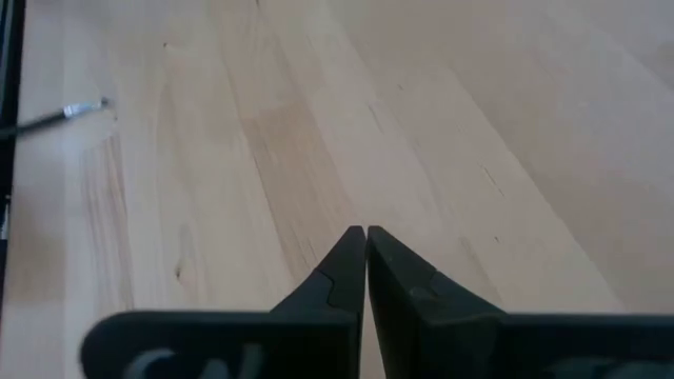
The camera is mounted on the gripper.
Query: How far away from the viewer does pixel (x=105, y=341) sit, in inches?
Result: 1.3 inches
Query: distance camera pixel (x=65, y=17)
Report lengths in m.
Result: 0.344 metres
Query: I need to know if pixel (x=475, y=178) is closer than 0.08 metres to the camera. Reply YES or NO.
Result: NO
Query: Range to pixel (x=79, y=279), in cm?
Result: 21.8 centimetres
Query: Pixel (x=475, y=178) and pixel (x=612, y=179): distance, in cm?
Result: 6.6 centimetres
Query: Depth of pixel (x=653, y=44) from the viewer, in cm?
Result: 19.7 centimetres
